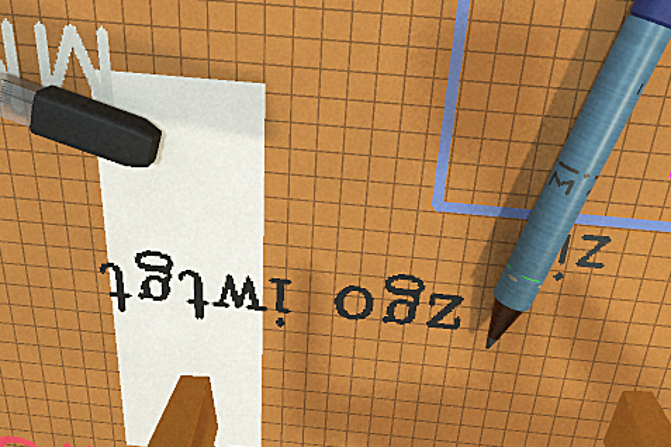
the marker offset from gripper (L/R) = right by 53 millimeters
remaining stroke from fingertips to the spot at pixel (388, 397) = 82 millimeters
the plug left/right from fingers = left by 99 millimeters
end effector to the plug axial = 96 millimeters
